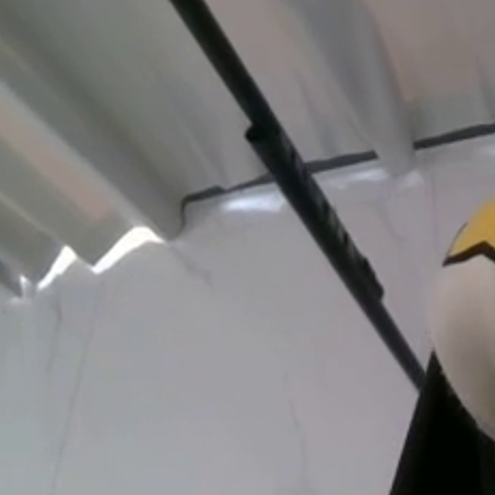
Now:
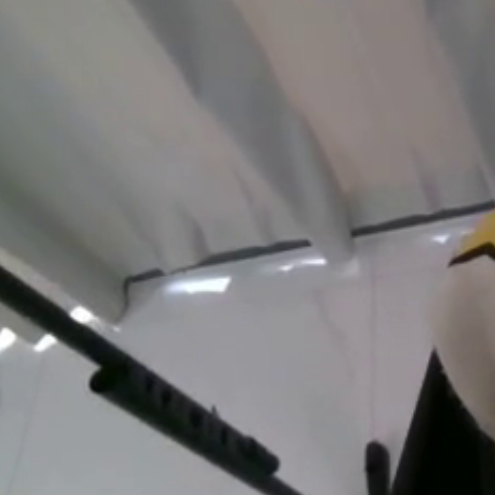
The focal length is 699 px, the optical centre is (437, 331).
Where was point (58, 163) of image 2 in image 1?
[131, 66]
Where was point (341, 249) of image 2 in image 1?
[404, 161]
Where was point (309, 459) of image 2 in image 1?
[377, 355]
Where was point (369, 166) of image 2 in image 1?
[432, 74]
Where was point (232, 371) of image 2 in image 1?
[295, 279]
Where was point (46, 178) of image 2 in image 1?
[117, 83]
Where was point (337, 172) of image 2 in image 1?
[400, 81]
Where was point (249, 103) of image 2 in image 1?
out of view
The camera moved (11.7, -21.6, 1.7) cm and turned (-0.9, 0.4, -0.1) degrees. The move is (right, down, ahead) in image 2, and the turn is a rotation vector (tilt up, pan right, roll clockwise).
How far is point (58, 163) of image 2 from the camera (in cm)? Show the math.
Match in image 1: (131, 66)
Lens distortion: small
Corrected for the turn = (131, 66) rotated by (0.9, -0.4, 0.1) degrees = (124, 52)
Disparity in y = 52 - 163 = -111 px
Pixels from centre = 52 - 331 = -279 px
Depth = (focal length * move down - pixels from centre * move ahead) / disparity = (699 * (-21.6) - (-279) * 1.7) / (-111) = (-15098.4 - (-474.3)) / (-111) = -14624.1 / (-111) = 131.7 cm
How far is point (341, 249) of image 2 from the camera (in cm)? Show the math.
Match in image 1: (404, 161)
Lens distortion: small
Corrected for the turn = (404, 161) rotated by (0.9, -0.4, 0.1) degrees = (399, 149)
Disparity in y = 149 - 249 = -100 px
Pixels from centre = 149 - 331 = -182 px
Depth = (focal length * move down - pixels from centre * move ahead) / disparity = (699 * (-21.6) - (-182) * 1.7) / (-100) = (-15098.4 - (-309.4)) / (-100) = -14789 / (-100) = 147.9 cm
